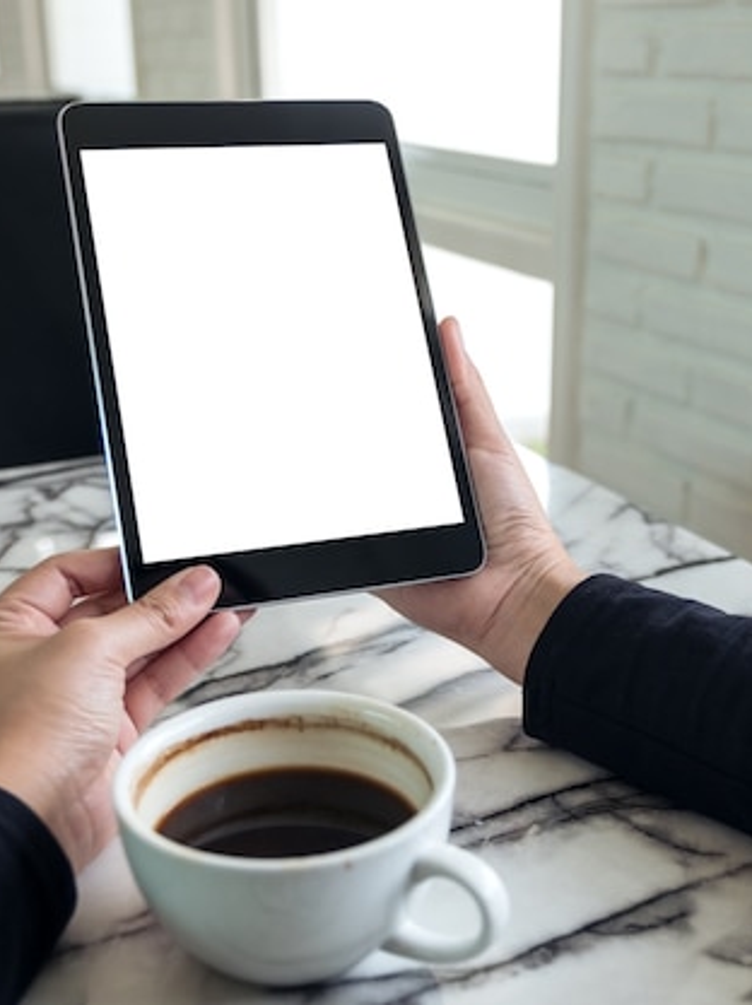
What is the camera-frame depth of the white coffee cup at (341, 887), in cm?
36.3
